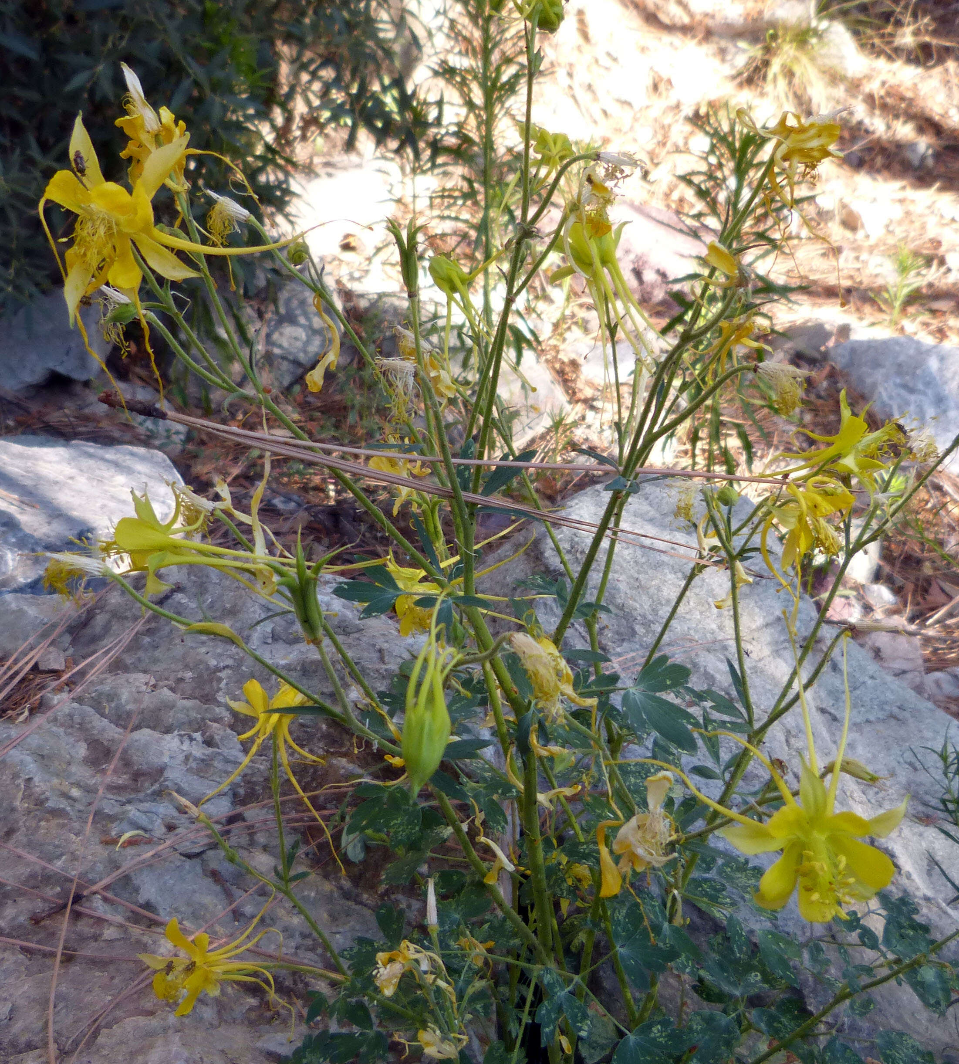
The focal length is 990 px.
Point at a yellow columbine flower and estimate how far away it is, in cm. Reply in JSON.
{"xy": [120, 222], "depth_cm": 30.6}
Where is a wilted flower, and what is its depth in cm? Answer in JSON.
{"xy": [637, 839], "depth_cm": 34.3}
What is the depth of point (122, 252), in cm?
31.2
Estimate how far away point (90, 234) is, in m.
0.32
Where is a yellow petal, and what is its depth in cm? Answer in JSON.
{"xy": [84, 154], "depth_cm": 31.5}
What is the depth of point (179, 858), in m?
0.50
